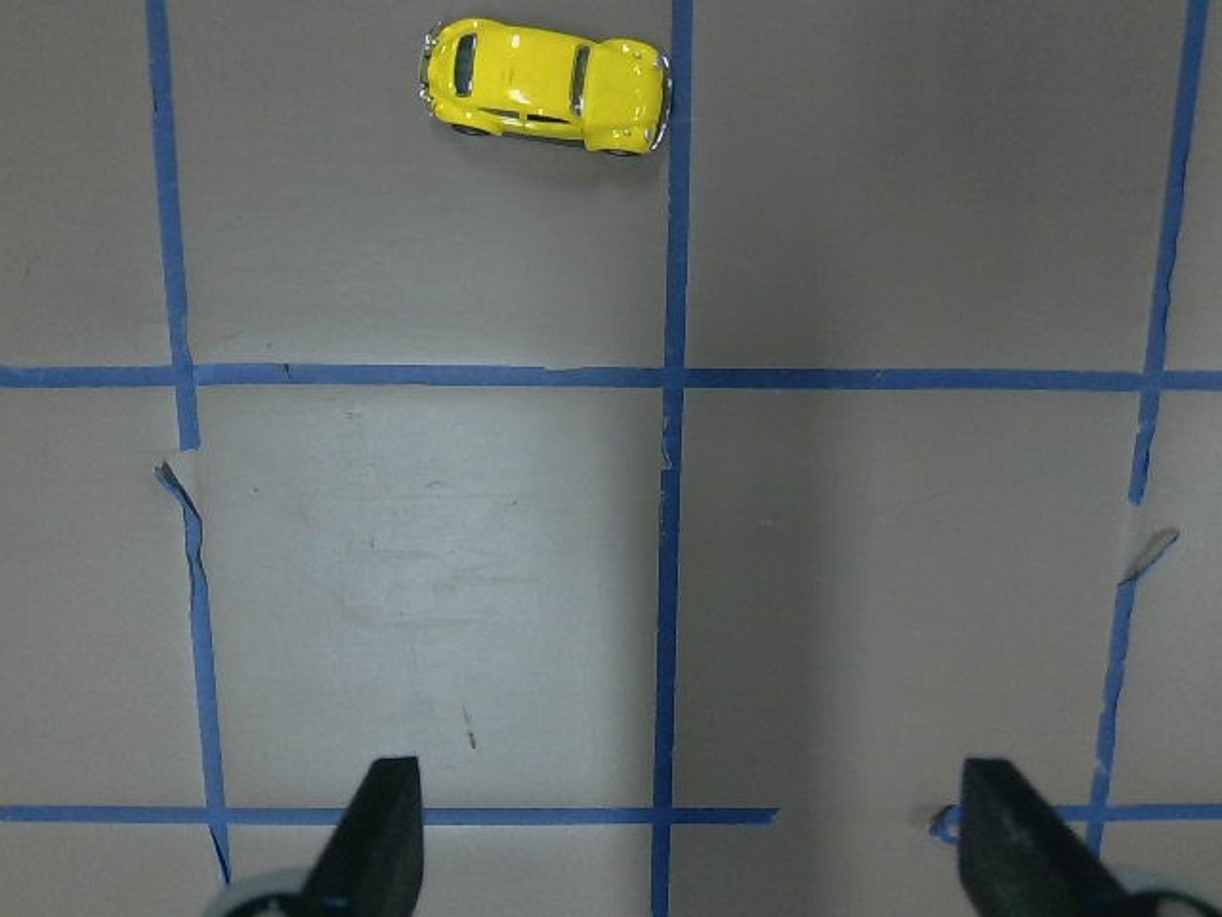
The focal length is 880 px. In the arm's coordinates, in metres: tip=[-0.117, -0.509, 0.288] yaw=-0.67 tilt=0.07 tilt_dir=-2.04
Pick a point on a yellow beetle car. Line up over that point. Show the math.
Yellow beetle car: at (493, 77)
Spot straight below the gripper: (632, 473)
Error right in the picture ≈ -0.061 m
Error up in the picture ≈ 0.184 m
Picture right, in the arm's axes = (cos(yaw), sin(yaw)) = (cos(-0.67), sin(-0.67)) = (0.784, -0.621)
Picture up, in the arm's axes = (-sin(yaw), cos(yaw)) = (0.621, 0.784)
Move = error right × picture right + error up × picture up = -0.061 × (0.784, -0.621) + 0.184 × (0.621, 0.784) = (0.066, 0.182) m
New position = tip + move = (-0.117, -0.509) + (0.066, 0.182) = (-0.051, -0.327) m
Distance to move = √(0.066² + 0.182²) = 0.194 m
Already lined up (within 0.02 m)? 0.194 ≥ 0.02, so no
